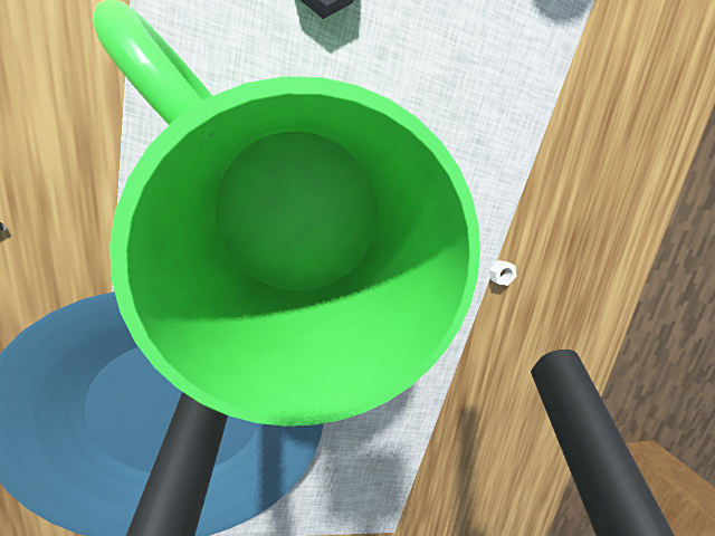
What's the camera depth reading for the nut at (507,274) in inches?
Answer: 7.9in.
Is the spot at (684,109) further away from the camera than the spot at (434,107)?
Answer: Yes.
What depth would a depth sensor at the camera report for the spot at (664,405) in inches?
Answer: 61.6in.
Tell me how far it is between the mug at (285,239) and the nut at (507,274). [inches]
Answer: 5.3in.
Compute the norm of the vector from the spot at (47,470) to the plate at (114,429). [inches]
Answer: 1.3in.
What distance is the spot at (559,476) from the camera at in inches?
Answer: 11.0in.
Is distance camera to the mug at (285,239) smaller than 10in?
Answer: Yes.
